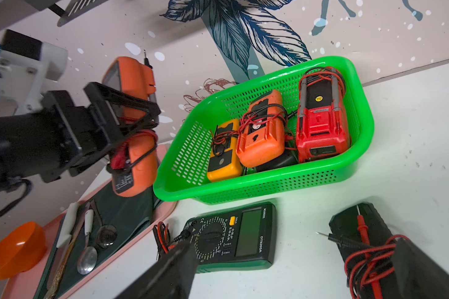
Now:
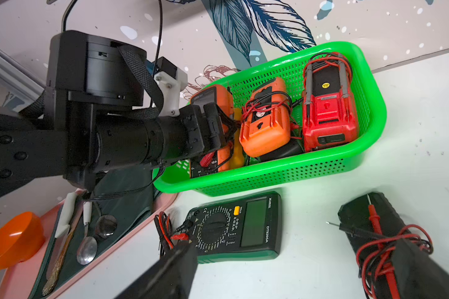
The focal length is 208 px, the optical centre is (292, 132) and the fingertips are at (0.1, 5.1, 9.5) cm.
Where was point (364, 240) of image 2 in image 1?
[351, 250]
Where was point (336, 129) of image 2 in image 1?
[327, 141]
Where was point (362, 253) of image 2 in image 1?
[350, 263]
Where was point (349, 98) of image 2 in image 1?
[339, 112]
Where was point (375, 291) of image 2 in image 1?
out of view
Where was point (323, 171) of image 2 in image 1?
[316, 181]
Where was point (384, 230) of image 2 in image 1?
[371, 240]
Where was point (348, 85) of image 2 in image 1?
[340, 99]
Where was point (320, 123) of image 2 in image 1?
[312, 135]
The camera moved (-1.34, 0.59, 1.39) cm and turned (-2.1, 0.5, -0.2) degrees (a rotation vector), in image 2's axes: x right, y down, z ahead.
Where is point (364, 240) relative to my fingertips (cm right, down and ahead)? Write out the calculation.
In image 1: (351, 250)
Lens distortion: small
Without the rotation = (351, 250) rotated by (2.1, -0.5, 0.2) degrees = (348, 240)
Shift in x = 348 − 364 = -16 px
Pixels from centre = 348 − 292 = 56 px
Depth = (focal length × move right − pixels from centre × move ahead) ÷ shift = (208 × (-1.34) − 56 × 1.39) ÷ (-16) = (-278.72 − 77.84) ÷ (-16) = -356.56 ÷ (-16) = 22.3 cm
Right of the camera ≈ 7.7 cm
Down from the camera ≈ 10.9 cm
Offset = (right, down, depth) − fingertips = (7.7, 10.9, 22.3) − (0.1, 5.1, 9.5) = (7.6, 5.8, 12.8) cm
Between the fingers? no
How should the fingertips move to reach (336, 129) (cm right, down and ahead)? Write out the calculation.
In image 1: (327, 141)
Lens distortion: small
Without the rotation = (327, 141) rotated by (2.1, -0.5, 0.2) degrees = (325, 133)
Shift in x = 325 − 336 = -11 px
Pixels from centre = 325 − 292 = 33 px
Depth = (focal length × move right − pixels from centre × move ahead) ÷ shift = (208 × (-1.34) − 33 × 1.39) ÷ (-11) = (-278.72 − 45.87) ÷ (-11) = -324.59 ÷ (-11) = 29.5 cm
Right of the camera = (x − centre x) × depth ÷ focal length = (336 − 292) × 29.5 ÷ 208 = 6.2 cm
Down from the camera = (y − centre y) × depth ÷ focal length = (129 − 132) × 29.5 ÷ 208 = -0.4 cm
Offset = (right, down, depth) − fingertips = (6.2, -0.4, 29.5) − (0.1, 5.1, 9.5) = (6.1, -5.5, 20.0) cm
Between the fingers? no
